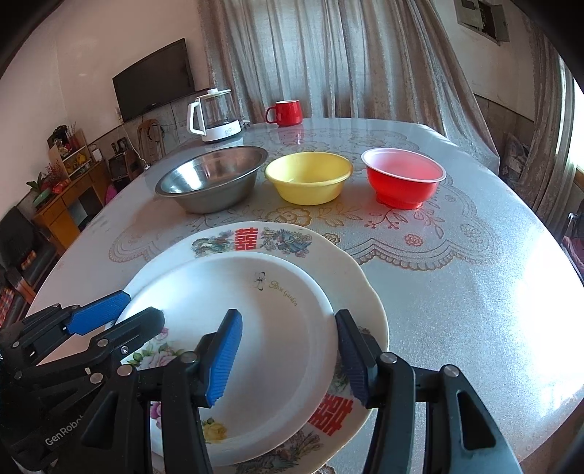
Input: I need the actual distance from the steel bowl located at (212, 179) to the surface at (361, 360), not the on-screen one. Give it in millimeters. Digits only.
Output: 352
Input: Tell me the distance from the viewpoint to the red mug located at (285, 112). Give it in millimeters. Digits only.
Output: 623
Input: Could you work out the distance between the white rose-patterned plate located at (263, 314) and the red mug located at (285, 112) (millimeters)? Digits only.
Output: 691
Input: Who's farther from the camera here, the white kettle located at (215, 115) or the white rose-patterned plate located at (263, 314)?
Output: white kettle
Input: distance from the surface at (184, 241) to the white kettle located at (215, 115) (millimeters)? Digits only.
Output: 592
